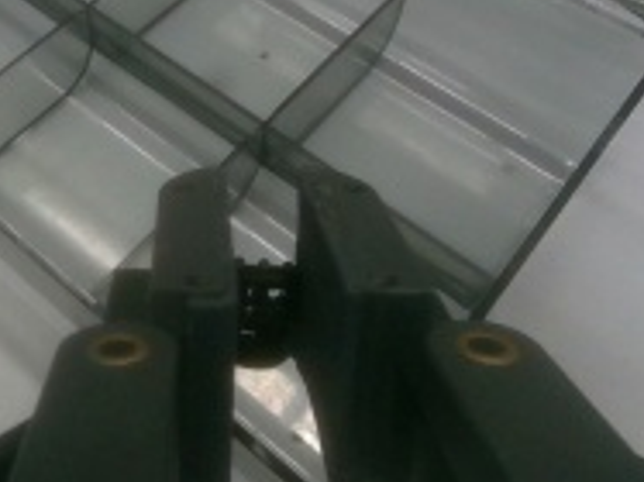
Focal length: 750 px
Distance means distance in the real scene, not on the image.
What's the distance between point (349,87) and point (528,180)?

5.2cm

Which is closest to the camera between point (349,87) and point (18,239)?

Point (18,239)

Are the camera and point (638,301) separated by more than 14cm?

Yep

